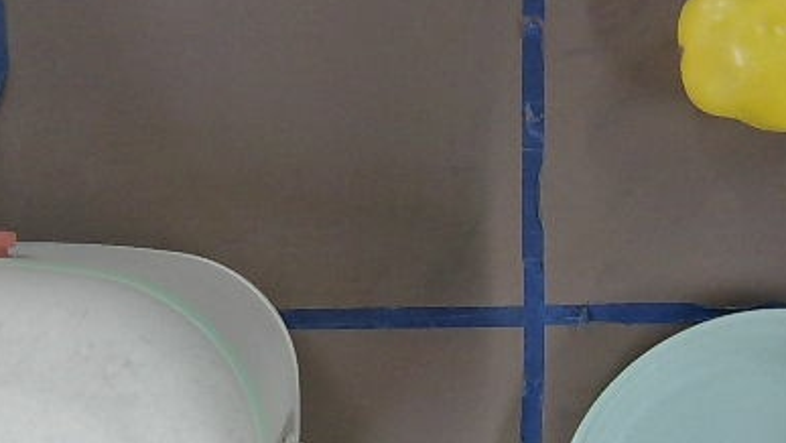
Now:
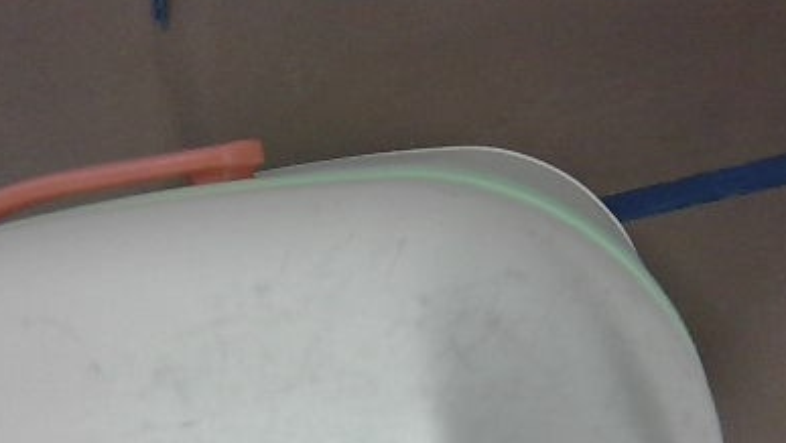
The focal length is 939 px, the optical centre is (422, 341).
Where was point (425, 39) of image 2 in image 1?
[191, 171]
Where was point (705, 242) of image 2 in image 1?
[361, 356]
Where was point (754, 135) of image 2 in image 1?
[404, 290]
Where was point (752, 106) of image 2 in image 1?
[406, 271]
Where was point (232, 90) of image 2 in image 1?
[38, 171]
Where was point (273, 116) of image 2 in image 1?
[66, 197]
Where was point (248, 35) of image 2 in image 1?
[60, 135]
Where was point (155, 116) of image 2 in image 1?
out of view
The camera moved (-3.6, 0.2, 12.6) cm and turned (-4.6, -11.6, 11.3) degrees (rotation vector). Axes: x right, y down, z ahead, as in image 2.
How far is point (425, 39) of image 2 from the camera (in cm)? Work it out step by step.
In image 1: (191, 171)
Lens distortion: small
Corrected for the turn = (191, 171) rotated by (4.6, 11.6, -11.3) degrees = (347, 129)
Disparity in y = 129 − 39 = 90 px
Pixels from centre = 129 − 341 = -212 px
Depth = (focal length × move down − pixels from centre × move ahead) / disparity = (939 × 0.2 − (-212) × 12.6) / 90 = (187.8 − (-2671.2)) / 90 = 2859 / 90 = 31.8 cm
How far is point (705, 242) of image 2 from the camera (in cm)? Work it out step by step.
In image 1: (361, 356)
Lens distortion: small
Corrected for the turn = (361, 356) rotated by (4.6, 11.6, -11.3) degrees = (548, 273)
Disparity in x = 548 − 705 = -157 px
Pixels from centre = 548 − 422 = 126 px
Depth = (focal length × move right − pixels from centre × move ahead) / disparity = (939 × (-3.6) − 126 × 12.6) / (-157) = (-3380.4 − 1587.6) / (-157) = -4968 / (-157) = 31.6 cm
